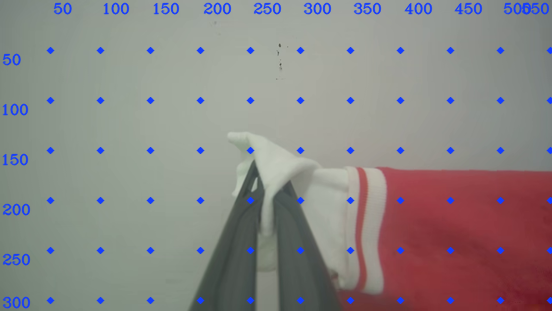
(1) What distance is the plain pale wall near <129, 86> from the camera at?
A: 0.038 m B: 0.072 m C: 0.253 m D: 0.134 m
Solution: C
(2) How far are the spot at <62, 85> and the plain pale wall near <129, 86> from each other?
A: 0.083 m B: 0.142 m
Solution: A
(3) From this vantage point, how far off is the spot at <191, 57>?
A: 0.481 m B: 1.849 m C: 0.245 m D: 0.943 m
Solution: C
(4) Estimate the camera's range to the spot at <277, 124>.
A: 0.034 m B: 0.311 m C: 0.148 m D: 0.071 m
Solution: B
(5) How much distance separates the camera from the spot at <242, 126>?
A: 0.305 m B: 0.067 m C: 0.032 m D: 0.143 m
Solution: A
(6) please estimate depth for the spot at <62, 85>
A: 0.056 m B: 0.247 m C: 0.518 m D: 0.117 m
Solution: B
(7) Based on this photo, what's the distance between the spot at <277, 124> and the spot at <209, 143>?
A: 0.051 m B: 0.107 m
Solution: B
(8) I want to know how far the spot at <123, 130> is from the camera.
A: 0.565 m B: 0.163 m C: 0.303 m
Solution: C
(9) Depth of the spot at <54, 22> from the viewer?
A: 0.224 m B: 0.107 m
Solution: A
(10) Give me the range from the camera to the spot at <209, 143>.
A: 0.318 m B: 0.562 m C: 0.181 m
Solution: A
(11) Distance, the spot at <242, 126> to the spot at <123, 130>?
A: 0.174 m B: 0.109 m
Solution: A
